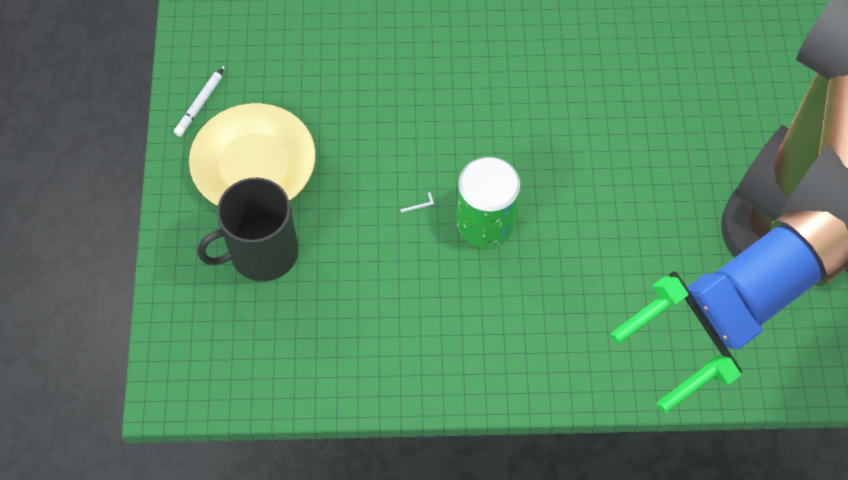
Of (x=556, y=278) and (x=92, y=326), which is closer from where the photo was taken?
(x=556, y=278)

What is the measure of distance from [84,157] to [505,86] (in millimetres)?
1183

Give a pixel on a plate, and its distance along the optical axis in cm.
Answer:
[252,150], 164.8 cm

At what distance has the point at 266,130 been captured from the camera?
1.660m

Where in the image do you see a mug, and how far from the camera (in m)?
(254, 220), 1.598 m

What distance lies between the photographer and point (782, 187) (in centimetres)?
144.6

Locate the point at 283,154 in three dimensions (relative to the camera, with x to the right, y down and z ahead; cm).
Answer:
(-18.5, -11.2, 164.6)

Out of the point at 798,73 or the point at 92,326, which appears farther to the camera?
the point at 92,326

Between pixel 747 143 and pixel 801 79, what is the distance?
0.131m

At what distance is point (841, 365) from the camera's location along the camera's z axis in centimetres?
152.2

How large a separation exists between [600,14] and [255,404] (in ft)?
2.376

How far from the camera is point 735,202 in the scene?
62.21 inches

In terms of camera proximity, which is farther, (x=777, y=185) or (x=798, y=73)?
(x=798, y=73)

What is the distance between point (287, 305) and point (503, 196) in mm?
302

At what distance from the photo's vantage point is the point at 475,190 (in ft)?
4.929

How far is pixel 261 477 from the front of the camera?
227.2 cm

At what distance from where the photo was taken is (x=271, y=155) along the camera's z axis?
5.398 feet

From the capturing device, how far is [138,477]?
2272 mm

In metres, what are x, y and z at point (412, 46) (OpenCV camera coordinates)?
(-0.016, -0.266, 1.725)
